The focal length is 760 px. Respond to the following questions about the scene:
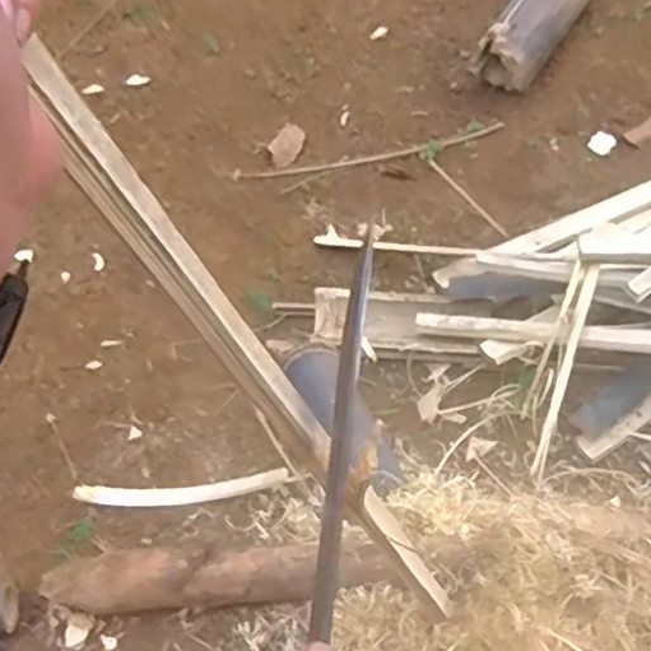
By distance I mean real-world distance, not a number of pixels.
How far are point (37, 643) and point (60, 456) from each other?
0.25m

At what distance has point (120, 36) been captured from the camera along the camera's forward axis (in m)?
1.62

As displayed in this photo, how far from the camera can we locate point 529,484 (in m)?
0.88

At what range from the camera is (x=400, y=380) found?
1029 millimetres

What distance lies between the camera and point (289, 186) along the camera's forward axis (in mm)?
1297

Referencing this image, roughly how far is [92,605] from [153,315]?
481 millimetres

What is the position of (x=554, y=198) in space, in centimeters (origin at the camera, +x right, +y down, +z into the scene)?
(36.4, -18.7, 122.5)

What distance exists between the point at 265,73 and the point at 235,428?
2.538ft

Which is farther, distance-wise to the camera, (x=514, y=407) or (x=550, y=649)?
(x=514, y=407)

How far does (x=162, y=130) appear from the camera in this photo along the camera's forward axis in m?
1.43

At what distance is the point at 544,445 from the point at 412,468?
0.17 meters

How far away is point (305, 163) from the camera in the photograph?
1.33 metres

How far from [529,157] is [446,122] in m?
0.16

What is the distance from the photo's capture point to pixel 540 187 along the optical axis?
124.4cm

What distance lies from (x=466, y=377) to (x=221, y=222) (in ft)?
1.65

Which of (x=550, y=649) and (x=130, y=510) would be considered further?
(x=130, y=510)

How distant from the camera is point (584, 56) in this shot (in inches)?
56.70

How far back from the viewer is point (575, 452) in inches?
36.54

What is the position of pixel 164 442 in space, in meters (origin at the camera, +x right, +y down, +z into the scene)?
(-0.206, 0.161, 0.998)

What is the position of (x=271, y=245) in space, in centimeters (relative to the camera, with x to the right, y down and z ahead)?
(-7.7, -10.9, 123.0)
